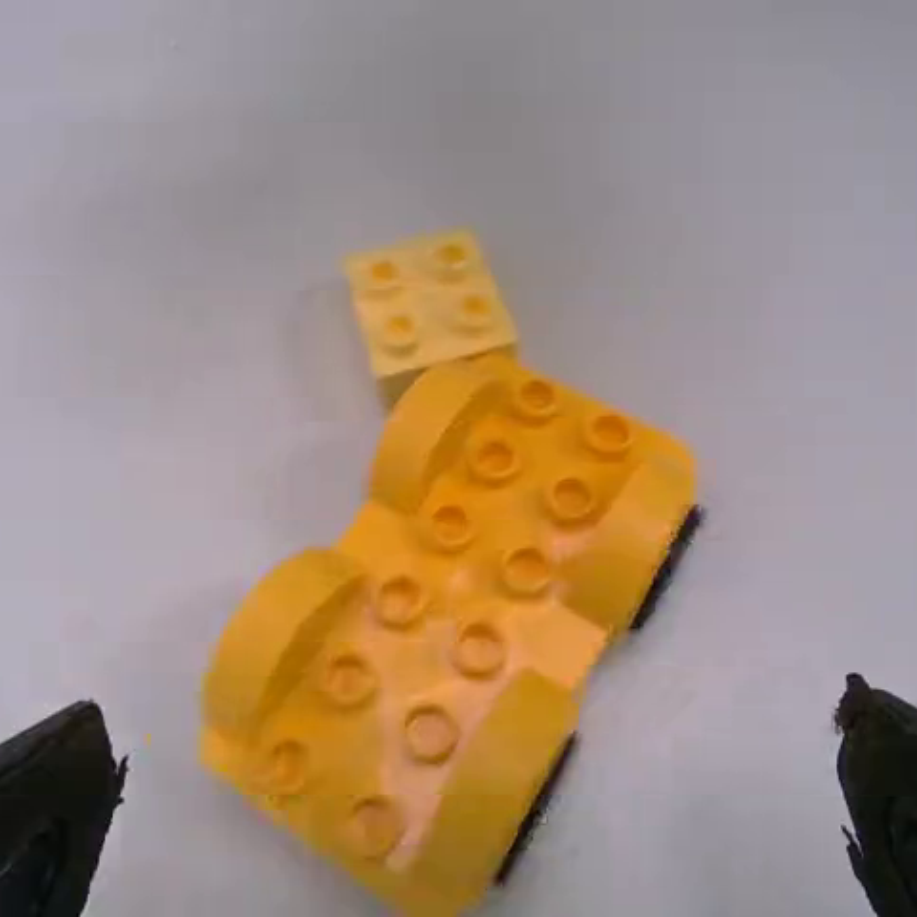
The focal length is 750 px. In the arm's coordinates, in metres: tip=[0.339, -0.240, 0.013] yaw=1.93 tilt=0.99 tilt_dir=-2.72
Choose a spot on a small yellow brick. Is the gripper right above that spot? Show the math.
Small yellow brick: pixel (428, 308)
Where the gripper would land: (489, 761)
Gap right in the image ≈ -0.012 m
Gap up in the image ≈ 0.096 m
Image right, in the arm's axes = (cos(yaw), sin(yaw)) = (cos(1.93), sin(1.93)) = (-0.352, 0.936)
Image up, in the arm's axes = (-sin(yaw), cos(yaw)) = (-0.936, -0.352)
Move = gap right × image right + gap up × image up = -0.012 × (-0.352, 0.936) + 0.096 × (-0.936, -0.352) = (-0.086, -0.045) m
Target = tip + move = (0.339, -0.240) + (-0.086, -0.045) = (0.253, -0.285) m
Length of the move = √((-0.086)² + (-0.045)²) = 0.097 m
Lined up (within 0.02 m)? 0.097 ≥ 0.02, so no
